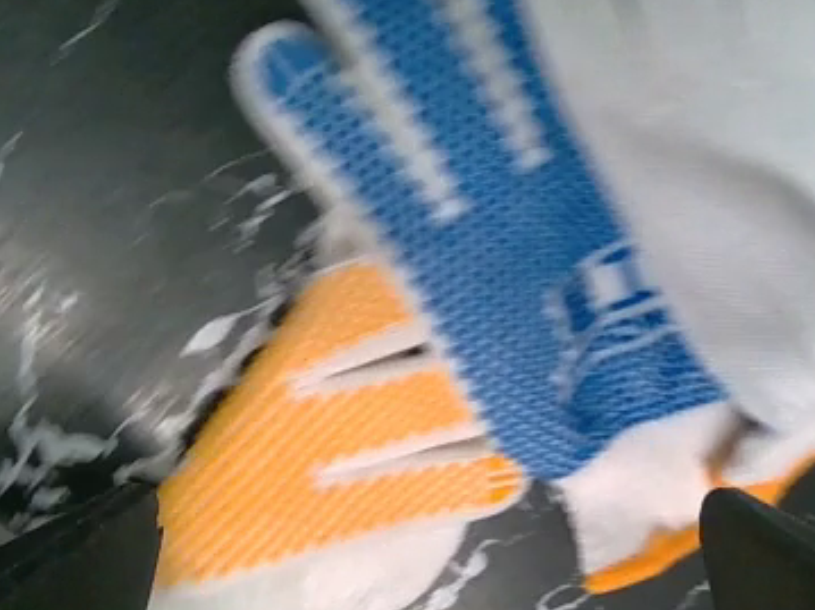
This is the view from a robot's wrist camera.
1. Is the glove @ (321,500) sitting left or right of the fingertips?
left
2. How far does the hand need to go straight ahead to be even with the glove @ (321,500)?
approximately 5.8 centimeters
